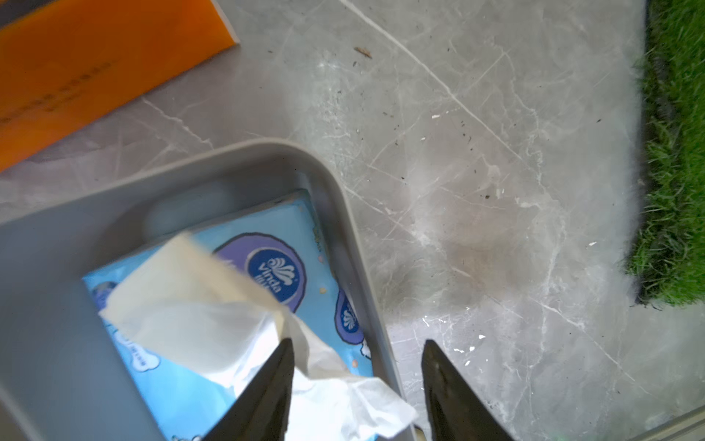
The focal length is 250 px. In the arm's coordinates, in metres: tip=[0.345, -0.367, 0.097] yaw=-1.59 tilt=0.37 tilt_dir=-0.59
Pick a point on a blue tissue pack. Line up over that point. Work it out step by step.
Blue tissue pack: pixel (267, 275)
Spot straight below the gripper: (329, 269)
Offset right in the picture: about -0.035 m
Offset up in the picture: about 0.021 m, after correcting for the viewing angle (in raw pixels, the point is below the landing spot)
Picture right, in the arm's axes = (cos(yaw), sin(yaw)) = (cos(-1.59), sin(-1.59)) = (-0.019, -1.000)
Picture up, in the arm's axes = (-sin(yaw), cos(yaw)) = (1.000, -0.019)
Move = offset right * picture right + offset up * picture up = -0.035 * (-0.019, -1.000) + 0.021 * (1.000, -0.019) = (0.022, 0.035) m
New position = tip + move = (0.345, -0.367) + (0.022, 0.035) = (0.367, -0.332) m
Length of the move = sqrt(0.022^2 + 0.035^2) = 0.041 m
Already lined up (within 0.02 m)? 0.041 >= 0.02, so no
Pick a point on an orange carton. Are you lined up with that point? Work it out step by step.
Orange carton: pixel (76, 68)
Spot straight below the gripper: (329, 269)
Offset right in the picture: about -0.102 m
Offset up in the picture: about 0.103 m
Picture right, in the arm's axes = (cos(yaw), sin(yaw)) = (cos(-1.59), sin(-1.59)) = (-0.019, -1.000)
Picture up, in the arm's axes = (-sin(yaw), cos(yaw)) = (1.000, -0.019)
Move = offset right * picture right + offset up * picture up = -0.102 * (-0.019, -1.000) + 0.103 * (1.000, -0.019) = (0.105, 0.100) m
New position = tip + move = (0.345, -0.367) + (0.105, 0.100) = (0.450, -0.267) m
Length of the move = sqrt(0.105^2 + 0.100^2) = 0.145 m
Lined up (within 0.02 m)? 0.145 >= 0.02, so no
